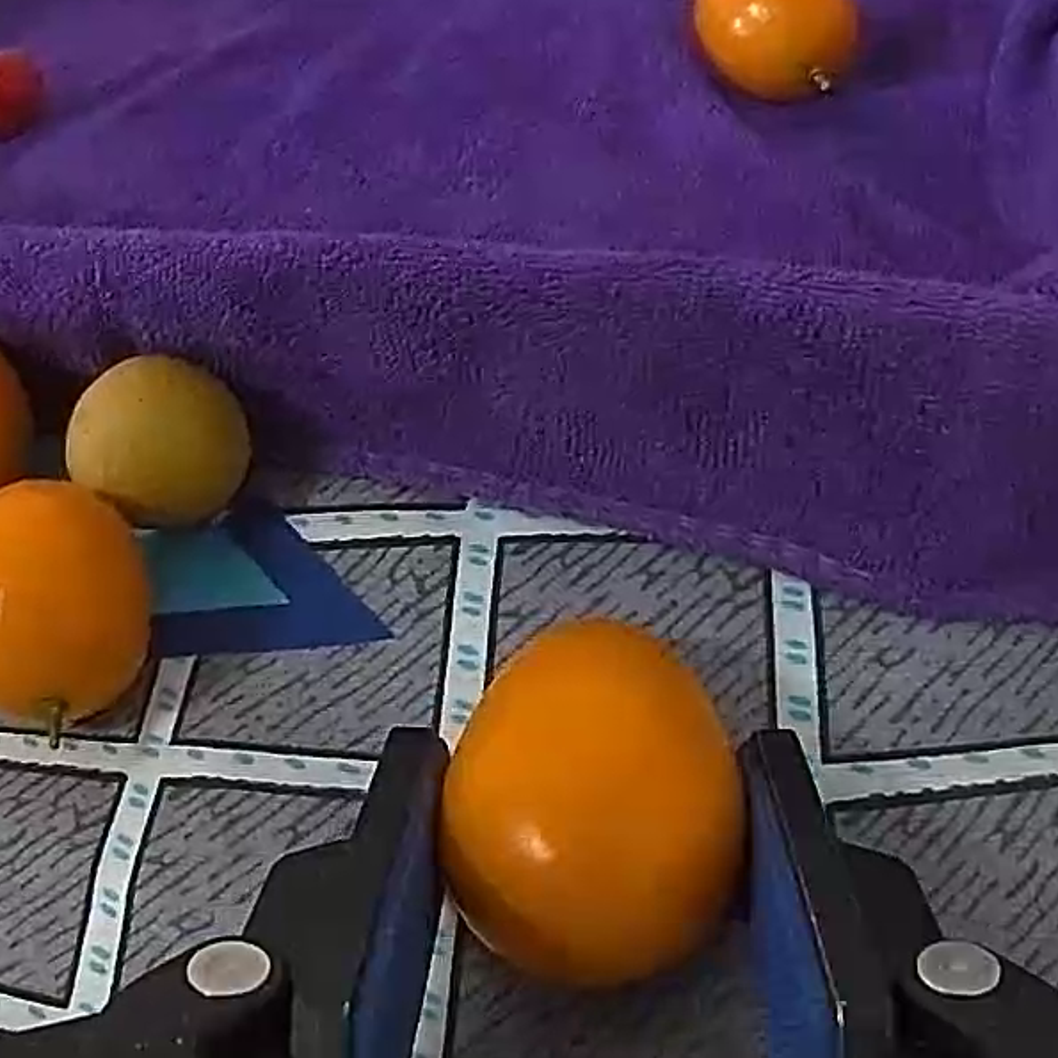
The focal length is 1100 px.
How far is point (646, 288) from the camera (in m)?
0.13
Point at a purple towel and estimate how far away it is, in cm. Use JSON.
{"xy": [480, 271], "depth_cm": 13.4}
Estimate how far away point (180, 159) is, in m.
0.22
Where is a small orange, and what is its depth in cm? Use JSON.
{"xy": [774, 22], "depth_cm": 19.2}
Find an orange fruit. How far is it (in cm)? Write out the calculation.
Location: (593, 804)
Opposite edges: (441, 803), (745, 803)
Span in the image = 745 - 441 = 304 px
Physical span ≈ 2.9 cm
Distance from the camera = focal length × physical span / span in the image = 1100 × 2.9 / 304 = 10.5 cm
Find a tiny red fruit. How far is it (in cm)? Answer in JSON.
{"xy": [0, 93], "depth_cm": 22.9}
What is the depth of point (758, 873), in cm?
9.9
